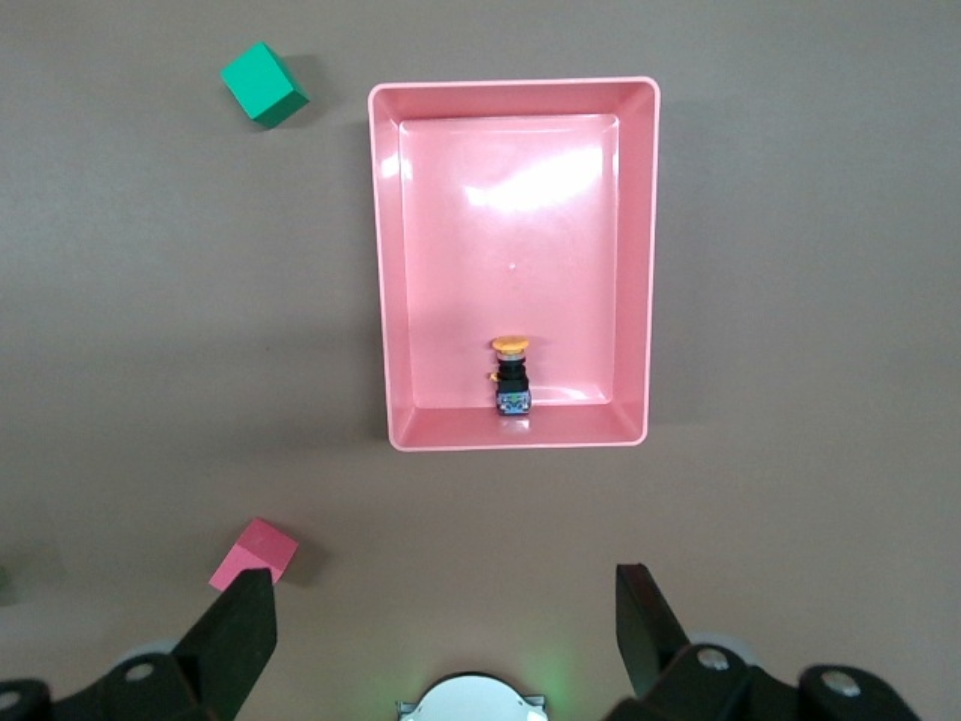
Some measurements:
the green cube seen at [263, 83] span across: 5 cm
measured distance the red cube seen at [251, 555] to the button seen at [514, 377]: 34 cm
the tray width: 25 cm
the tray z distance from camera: 53 cm
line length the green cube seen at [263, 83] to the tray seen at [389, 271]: 20 cm
